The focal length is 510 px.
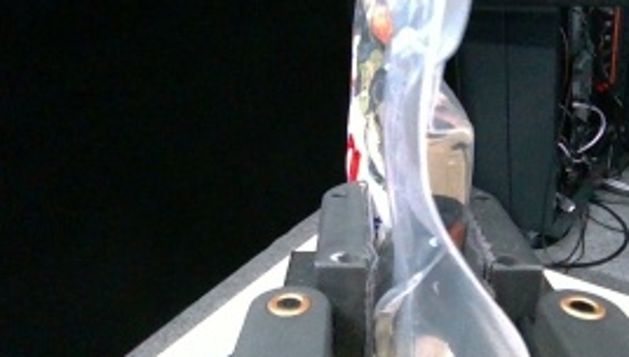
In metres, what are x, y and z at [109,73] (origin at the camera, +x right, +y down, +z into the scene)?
(-0.376, -0.193, 0.972)

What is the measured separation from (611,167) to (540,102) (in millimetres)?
583

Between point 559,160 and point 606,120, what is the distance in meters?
0.266

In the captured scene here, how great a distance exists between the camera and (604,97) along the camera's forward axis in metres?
1.555

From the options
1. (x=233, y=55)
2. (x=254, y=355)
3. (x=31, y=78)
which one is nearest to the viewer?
(x=254, y=355)

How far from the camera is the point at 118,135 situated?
1.006 m

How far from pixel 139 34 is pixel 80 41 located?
0.110 metres

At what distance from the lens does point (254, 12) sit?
3.823 feet

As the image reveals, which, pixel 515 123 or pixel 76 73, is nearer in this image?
pixel 76 73

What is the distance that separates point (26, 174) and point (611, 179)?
1638mm

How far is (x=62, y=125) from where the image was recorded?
3.062 feet

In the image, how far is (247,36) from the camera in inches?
45.82

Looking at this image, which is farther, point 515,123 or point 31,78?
point 515,123

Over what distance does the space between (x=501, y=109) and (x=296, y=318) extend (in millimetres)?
1345

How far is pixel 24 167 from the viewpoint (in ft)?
2.965

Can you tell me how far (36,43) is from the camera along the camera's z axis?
34.71 inches

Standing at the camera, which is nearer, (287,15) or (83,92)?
(83,92)

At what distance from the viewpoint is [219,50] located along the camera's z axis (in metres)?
1.121

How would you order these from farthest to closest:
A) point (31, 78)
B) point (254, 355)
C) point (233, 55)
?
point (233, 55) > point (31, 78) > point (254, 355)

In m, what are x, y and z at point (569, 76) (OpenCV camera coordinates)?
(0.773, -0.310, 1.491)

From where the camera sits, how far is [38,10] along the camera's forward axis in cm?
87.4

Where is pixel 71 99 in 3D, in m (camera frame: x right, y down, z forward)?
(-0.427, -0.139, 0.936)

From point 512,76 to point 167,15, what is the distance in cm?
81.0
